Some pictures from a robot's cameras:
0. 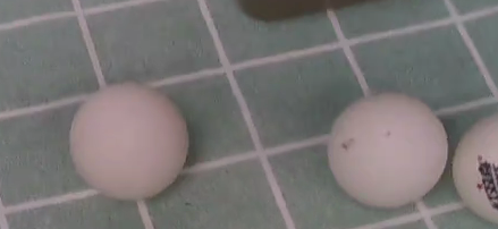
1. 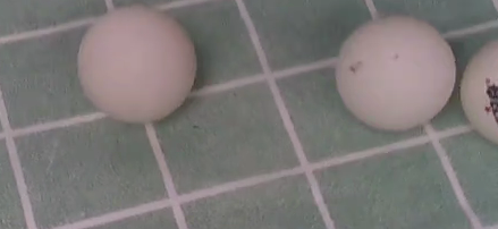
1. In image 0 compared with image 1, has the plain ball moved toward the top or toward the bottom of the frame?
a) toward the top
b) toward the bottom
b
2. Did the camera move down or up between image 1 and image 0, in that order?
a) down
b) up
b
